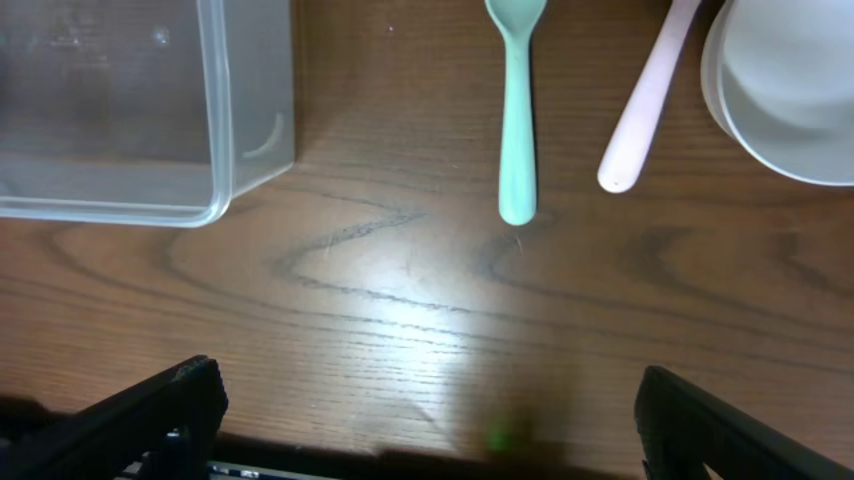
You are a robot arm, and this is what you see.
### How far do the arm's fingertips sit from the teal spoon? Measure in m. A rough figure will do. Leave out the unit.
0.18

